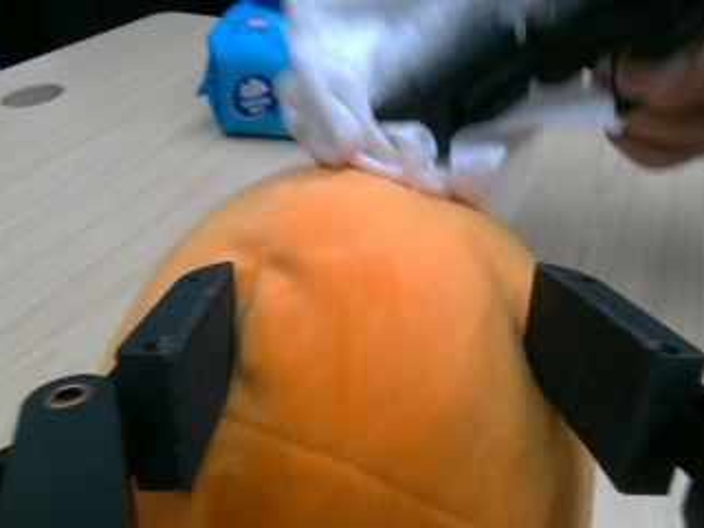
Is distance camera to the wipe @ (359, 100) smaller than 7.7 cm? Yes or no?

No

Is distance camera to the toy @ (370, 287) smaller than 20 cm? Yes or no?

Yes

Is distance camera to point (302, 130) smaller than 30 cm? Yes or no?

Yes

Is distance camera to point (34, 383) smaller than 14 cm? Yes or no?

No

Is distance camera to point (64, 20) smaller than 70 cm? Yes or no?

No

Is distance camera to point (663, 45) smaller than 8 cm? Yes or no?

No

